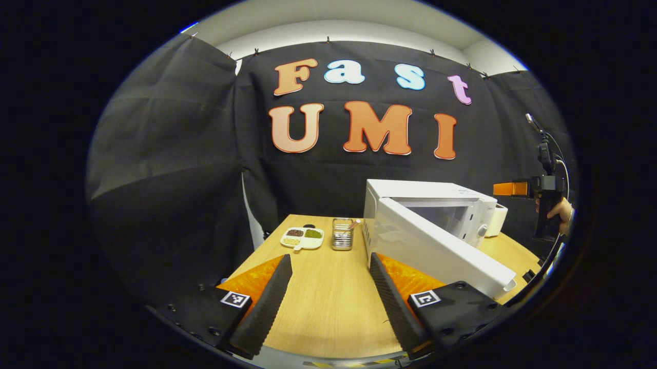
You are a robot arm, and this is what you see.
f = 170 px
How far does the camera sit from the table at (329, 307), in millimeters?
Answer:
Somewhere near 283 mm.
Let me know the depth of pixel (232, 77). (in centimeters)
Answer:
Close to 71.8 cm.
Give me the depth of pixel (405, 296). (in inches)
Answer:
Approximately 2.8 in.
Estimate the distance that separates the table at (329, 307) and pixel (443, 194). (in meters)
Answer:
roughly 0.426 m
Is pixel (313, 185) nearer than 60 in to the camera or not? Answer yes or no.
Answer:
Yes
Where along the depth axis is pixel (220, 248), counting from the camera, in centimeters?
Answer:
Estimated at 68.5 cm.
